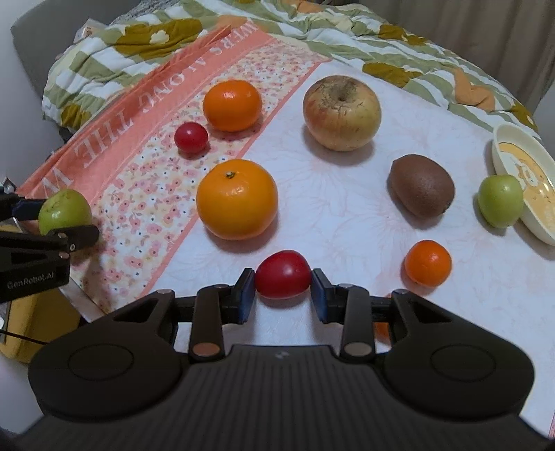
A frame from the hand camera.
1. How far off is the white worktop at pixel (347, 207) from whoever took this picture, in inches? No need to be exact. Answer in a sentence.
The range from the camera to the white worktop at pixel (347, 207) is 8 inches.
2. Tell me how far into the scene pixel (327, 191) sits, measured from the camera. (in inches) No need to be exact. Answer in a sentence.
Pixel (327, 191) sits 9 inches from the camera.
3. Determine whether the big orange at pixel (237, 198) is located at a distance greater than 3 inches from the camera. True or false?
True
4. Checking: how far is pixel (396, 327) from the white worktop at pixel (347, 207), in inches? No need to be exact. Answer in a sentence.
The Euclidean distance from pixel (396, 327) to the white worktop at pixel (347, 207) measures 6 inches.
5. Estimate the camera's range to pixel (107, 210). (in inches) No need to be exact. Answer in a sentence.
The distance between the camera and pixel (107, 210) comes out to 8 inches.
